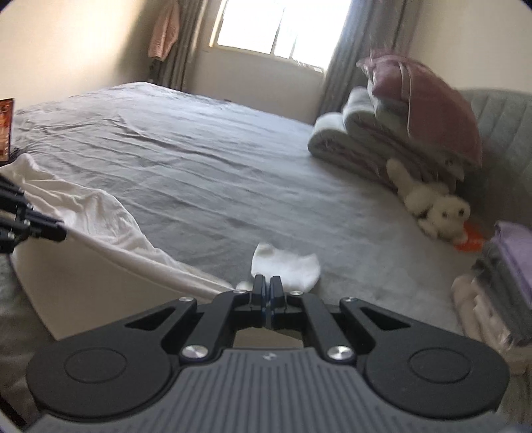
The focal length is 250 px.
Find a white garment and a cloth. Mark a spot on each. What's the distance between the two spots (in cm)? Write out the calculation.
White garment: at (110, 230), depth ≈ 24.9 cm
Cloth: at (289, 265), depth ≈ 33.1 cm
Offset in the image plane ≈ 22.1 cm
Depth offset = 33.1 - 24.9 = 8.2 cm
Straight-line distance = sqrt(offset in the image plane^2 + depth offset^2) = sqrt(22.1^2 + 8.2^2) = 23.6 cm
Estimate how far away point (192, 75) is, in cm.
235.6
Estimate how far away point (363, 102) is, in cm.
93.6
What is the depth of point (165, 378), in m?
0.045
